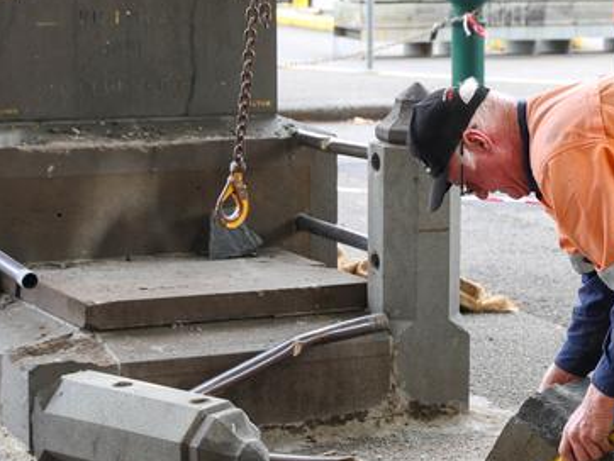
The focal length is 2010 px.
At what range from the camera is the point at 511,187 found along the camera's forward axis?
472 cm

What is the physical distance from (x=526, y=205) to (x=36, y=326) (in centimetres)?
560

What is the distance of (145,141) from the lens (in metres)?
7.35

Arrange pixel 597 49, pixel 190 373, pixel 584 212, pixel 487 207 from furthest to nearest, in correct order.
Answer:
1. pixel 597 49
2. pixel 487 207
3. pixel 190 373
4. pixel 584 212

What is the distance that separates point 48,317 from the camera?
22.4 ft

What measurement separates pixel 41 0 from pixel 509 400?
2.21m

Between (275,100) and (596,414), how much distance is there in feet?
10.9

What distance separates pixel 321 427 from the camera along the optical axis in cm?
669

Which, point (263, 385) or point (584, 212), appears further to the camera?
point (263, 385)

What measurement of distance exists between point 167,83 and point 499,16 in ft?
45.0

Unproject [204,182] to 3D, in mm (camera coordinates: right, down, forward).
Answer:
(-380, -179, 7471)

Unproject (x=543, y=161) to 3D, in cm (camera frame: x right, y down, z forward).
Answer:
(53, -15, 451)

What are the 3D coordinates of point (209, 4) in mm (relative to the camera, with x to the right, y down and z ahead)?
(-362, -840, 7474)

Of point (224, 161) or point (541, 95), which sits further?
point (224, 161)

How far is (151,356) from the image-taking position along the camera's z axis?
6411mm

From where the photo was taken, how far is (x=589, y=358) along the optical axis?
513 cm

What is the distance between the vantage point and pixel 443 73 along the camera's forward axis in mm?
18877

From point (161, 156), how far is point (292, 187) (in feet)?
1.86

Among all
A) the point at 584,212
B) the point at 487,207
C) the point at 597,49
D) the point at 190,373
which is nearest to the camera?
the point at 584,212

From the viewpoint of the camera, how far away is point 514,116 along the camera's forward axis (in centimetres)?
470

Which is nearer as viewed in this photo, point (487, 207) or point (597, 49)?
point (487, 207)

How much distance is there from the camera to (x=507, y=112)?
15.4 feet

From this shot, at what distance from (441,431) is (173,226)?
136 cm
